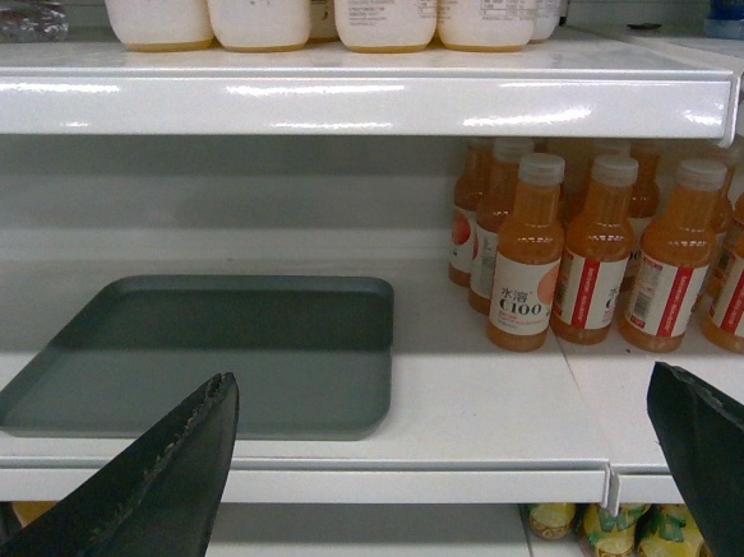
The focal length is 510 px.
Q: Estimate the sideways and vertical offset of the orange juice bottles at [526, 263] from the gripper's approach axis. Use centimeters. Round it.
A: Shift 11 centimeters right and 16 centimeters down.
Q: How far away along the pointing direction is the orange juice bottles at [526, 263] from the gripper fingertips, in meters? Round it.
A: 0.34 meters from the fingertips.
